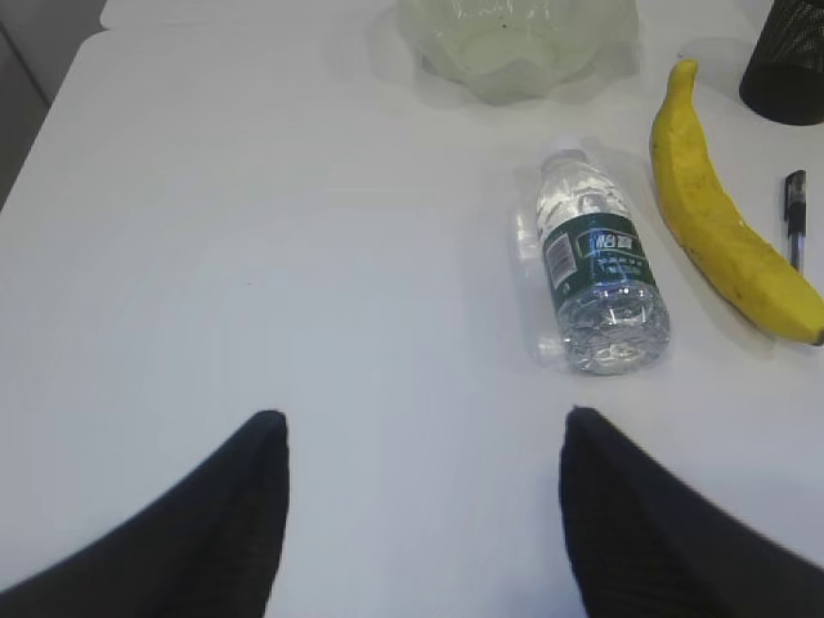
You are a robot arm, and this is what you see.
Reading the image from its right edge, does the bottle seen at (613, 318) come later than the banana?
yes
Measuring x from the photo's centre, increasing to the right, is the banana's horizontal error negative or positive?
positive
Going by the picture, should the bottle seen at (613, 318) be shifted left or right to make it less off-centre?
left
